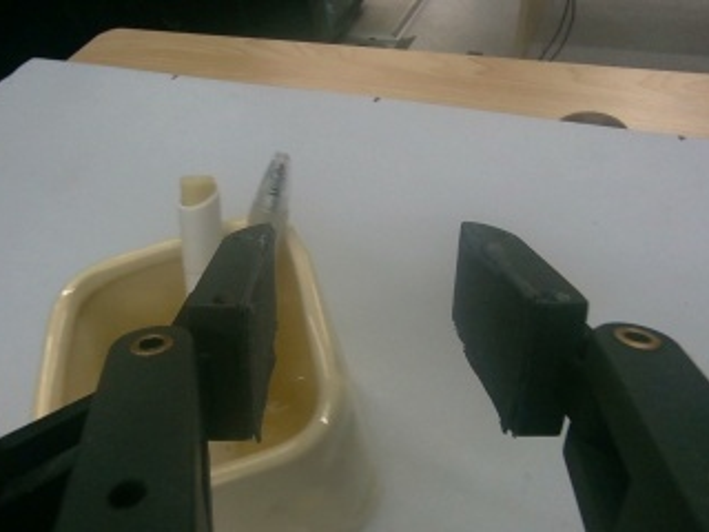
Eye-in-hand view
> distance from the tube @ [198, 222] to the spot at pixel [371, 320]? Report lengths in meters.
Around 0.135 meters, point to point.
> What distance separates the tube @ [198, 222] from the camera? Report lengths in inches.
Its depth is about 5.4 inches.
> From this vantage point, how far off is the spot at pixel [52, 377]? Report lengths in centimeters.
The depth is 13.1 centimeters.
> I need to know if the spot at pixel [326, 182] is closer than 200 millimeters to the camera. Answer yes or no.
no
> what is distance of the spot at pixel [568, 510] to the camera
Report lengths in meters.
0.193 meters or so.
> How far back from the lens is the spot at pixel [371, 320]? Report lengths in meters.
Somewhere near 0.254 meters.
